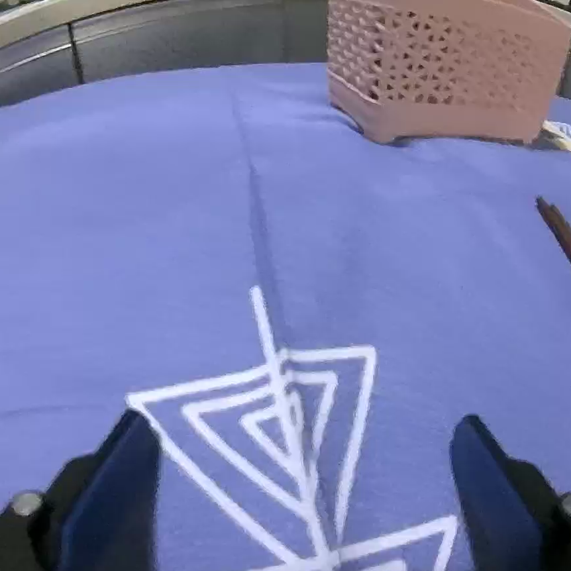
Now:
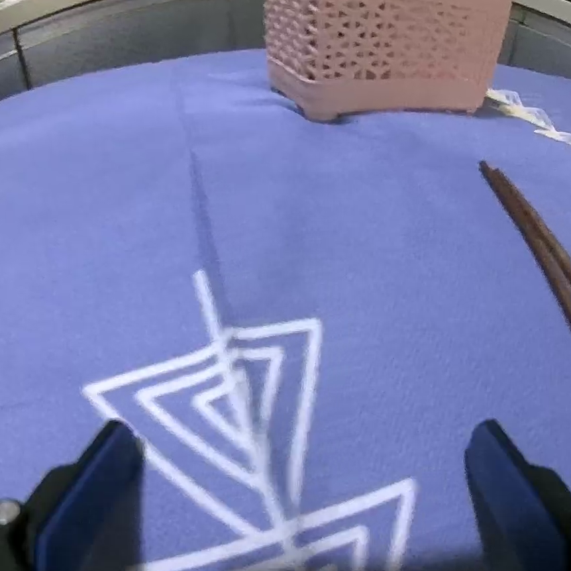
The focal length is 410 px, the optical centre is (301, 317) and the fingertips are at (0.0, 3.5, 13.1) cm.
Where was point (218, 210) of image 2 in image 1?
[276, 227]
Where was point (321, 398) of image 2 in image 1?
[372, 428]
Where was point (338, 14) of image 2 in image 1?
[405, 34]
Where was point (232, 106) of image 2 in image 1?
[292, 120]
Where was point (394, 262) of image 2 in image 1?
[451, 295]
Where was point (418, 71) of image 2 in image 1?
[478, 98]
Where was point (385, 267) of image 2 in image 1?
[443, 298]
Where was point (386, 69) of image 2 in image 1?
[448, 94]
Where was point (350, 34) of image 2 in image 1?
[415, 56]
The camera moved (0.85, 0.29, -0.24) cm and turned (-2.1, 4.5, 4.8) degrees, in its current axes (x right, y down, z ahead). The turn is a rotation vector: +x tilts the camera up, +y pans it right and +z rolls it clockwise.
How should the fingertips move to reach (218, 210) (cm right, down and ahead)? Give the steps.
Match in image 1: (276, 227)
Lens distortion: too large to triangulate
Depth by eye: about 17.4 cm
Right of the camera: about -3.6 cm
Down from the camera: about -4.7 cm
From the fingertips = (right, down, depth) - fingertips = (-3.6, -4.7, 17.4) - (0.0, 3.5, 13.1) = (-3.6, -8.2, 4.3) cm
Between the fingers? no
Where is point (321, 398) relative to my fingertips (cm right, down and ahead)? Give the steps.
Match in image 1: (372, 428)
Lens distortion: too large to triangulate
Depth by eye: about 12.5 cm
Right of the camera = (x - centre x) * depth / focal length = (321 - 301) * 12.5 / 410 = 0.6 cm
Down from the camera = (y - centre y) * depth / focal length = (398 - 317) * 12.5 / 410 = 2.5 cm
From the fingertips = (right, down, depth) - fingertips = (0.6, 2.5, 12.5) - (0.0, 3.5, 13.1) = (0.6, -1.0, -0.6) cm
Between the fingers? maybe
